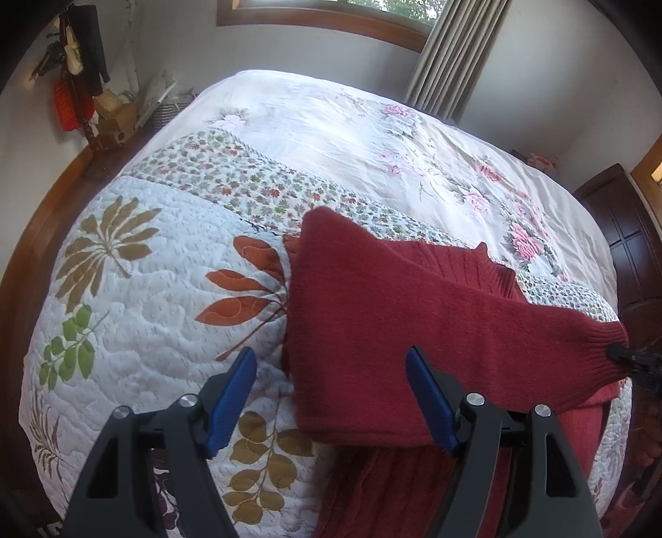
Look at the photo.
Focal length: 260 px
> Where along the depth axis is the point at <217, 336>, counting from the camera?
Around 15.6 cm
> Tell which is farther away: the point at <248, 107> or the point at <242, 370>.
The point at <248, 107>
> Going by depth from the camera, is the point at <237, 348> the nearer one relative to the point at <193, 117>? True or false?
True
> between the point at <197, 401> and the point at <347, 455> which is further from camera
The point at <347, 455>
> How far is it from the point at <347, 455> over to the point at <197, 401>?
Around 13.3 cm
